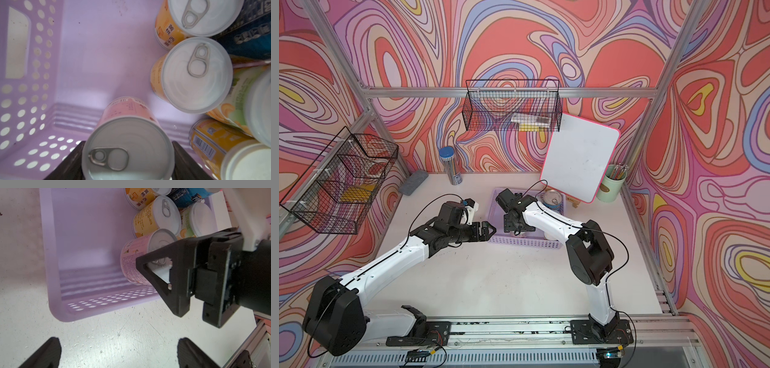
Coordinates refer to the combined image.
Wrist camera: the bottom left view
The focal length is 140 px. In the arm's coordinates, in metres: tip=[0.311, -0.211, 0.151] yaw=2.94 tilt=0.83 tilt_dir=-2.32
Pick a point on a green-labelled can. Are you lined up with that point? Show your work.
Green-labelled can: pixel (186, 224)
Going straight down, the gripper lands at: (72, 320)
Offset right in the picture ≈ 0.188 m
Offset up in the picture ≈ 0.161 m
Picture right, in the arm's axes = (cos(yaw), sin(yaw)) = (cos(2.94), sin(2.94)) = (-0.980, 0.200)
Picture up, in the arm's axes = (-sin(yaw), cos(yaw)) = (-0.200, -0.980)
Move = offset right * picture right + offset up * picture up = 0.188 * (-0.980, 0.200) + 0.161 * (-0.200, -0.980) = (-0.216, -0.120) m
Goal = tip + move = (0.311, -0.211) + (-0.216, -0.120) = (0.095, -0.331) m
Distance to move = sqrt((-0.216)^2 + (-0.120)^2) = 0.247 m
Lined up (within 0.02 m)? 0.247 >= 0.02, so no
